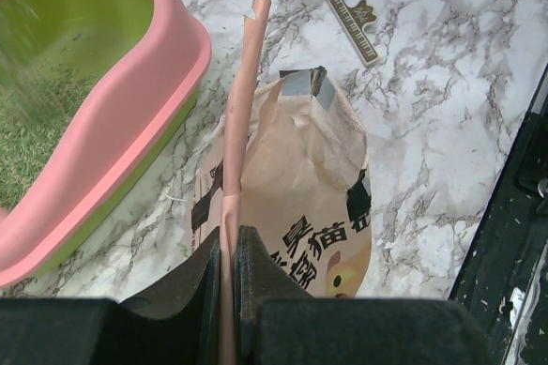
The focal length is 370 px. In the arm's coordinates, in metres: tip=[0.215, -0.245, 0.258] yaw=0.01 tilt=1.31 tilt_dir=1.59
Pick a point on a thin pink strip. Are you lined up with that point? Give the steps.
Thin pink strip: at (234, 165)
Spot straight below the gripper: (233, 234)
Error right in the image ≈ 0.002 m
Error up in the image ≈ 0.017 m
Image right, in the arm's axes = (cos(yaw), sin(yaw)) = (cos(0.01), sin(0.01)) = (1.000, 0.010)
Image up, in the arm's axes = (-sin(yaw), cos(yaw)) = (-0.010, 1.000)
Move = error right × image right + error up × image up = 0.002 × (1.000, 0.010) + 0.017 × (-0.010, 1.000) = (0.002, 0.017) m
Target = tip + move = (0.215, -0.245) + (0.002, 0.017) = (0.217, -0.228) m
Length of the move = √(0.002² + 0.017²) = 0.017 m
Lined up (within 0.02 m)? 0.017 < 0.02, so yes
